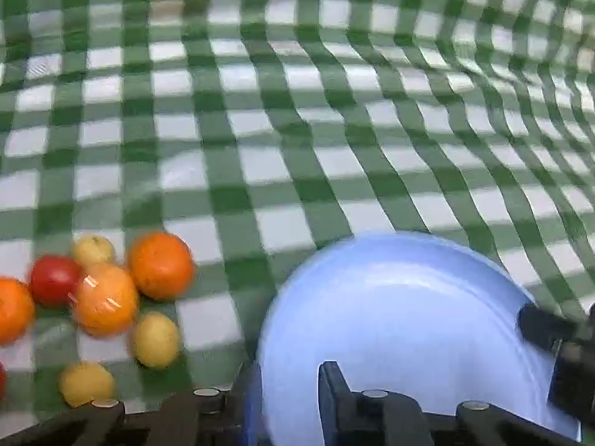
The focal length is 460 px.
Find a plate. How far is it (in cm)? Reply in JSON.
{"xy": [405, 343], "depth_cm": 26.6}
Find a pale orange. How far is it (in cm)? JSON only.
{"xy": [106, 299], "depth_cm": 22.7}
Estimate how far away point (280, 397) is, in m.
0.224
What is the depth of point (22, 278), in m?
0.246
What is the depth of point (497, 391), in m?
0.251
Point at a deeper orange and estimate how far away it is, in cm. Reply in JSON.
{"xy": [160, 265], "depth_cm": 24.7}
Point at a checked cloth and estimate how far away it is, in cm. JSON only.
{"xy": [305, 93], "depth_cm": 39.8}
